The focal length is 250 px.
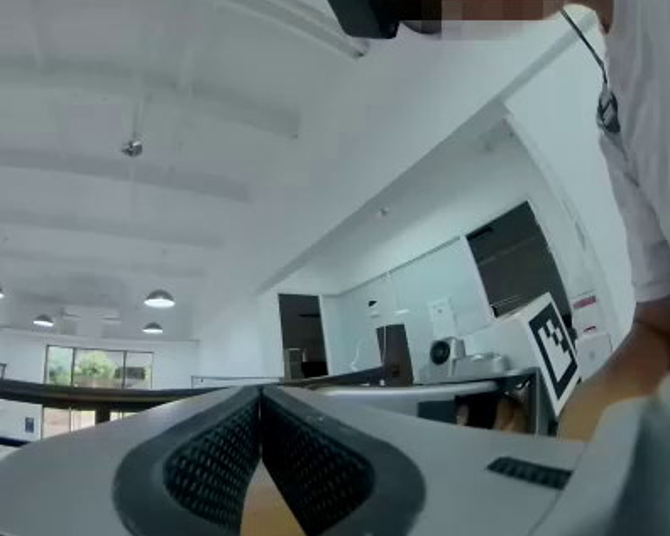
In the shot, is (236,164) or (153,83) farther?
(236,164)

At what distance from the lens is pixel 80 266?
14.605 feet

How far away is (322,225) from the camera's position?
3.027 m

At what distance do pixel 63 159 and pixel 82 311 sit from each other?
540.1 centimetres

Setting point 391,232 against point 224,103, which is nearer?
point 224,103

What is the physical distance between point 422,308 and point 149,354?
7.837m

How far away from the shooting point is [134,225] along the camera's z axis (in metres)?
4.331

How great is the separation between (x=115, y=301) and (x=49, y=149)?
5670mm

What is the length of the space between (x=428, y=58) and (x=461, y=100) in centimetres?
59.4

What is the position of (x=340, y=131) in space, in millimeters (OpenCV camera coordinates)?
(128, -1580, 2825)

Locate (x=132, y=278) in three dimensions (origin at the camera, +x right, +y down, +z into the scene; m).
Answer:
(-5.408, 0.293, 5.512)

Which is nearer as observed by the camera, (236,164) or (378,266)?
(236,164)

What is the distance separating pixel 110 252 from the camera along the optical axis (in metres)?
4.593

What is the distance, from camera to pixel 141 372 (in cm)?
612.8

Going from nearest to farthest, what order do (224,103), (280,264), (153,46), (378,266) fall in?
(153,46), (224,103), (280,264), (378,266)

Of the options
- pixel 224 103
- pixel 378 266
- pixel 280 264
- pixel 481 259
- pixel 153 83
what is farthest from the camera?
pixel 378 266

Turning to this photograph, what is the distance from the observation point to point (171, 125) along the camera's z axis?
2759 mm

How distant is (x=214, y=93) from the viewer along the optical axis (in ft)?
8.432

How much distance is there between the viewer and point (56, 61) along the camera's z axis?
1249mm

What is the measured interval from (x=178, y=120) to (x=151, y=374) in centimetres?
741.6

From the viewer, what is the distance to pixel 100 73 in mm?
1681

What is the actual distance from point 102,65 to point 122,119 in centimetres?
84.0

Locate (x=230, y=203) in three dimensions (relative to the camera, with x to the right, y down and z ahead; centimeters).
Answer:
(-199.2, -129.0, 464.2)
